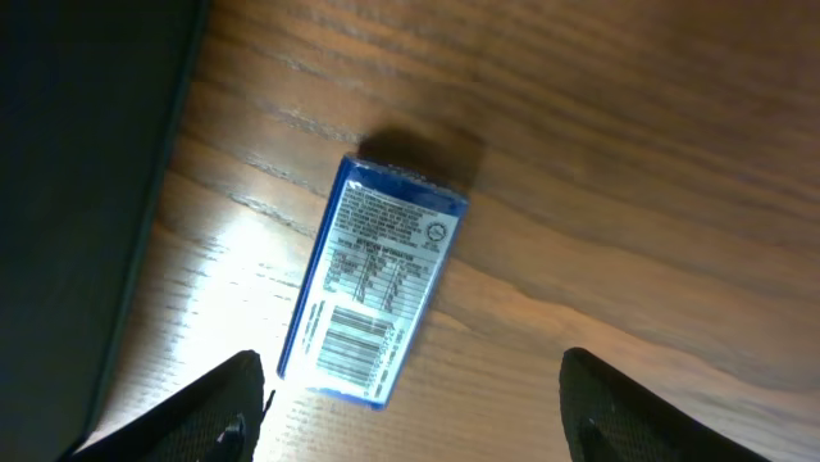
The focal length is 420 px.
Question: Does the hand's line of travel pass the small blue rectangular packet @ (373, 289) at a distance of 0.9 in or less?
1. No
2. Yes
Answer: 2.

Question: 0.7 in forward along the gripper axis — would that still leave it short of the small blue rectangular packet @ (373, 289)?
1. Yes
2. No
Answer: 1.

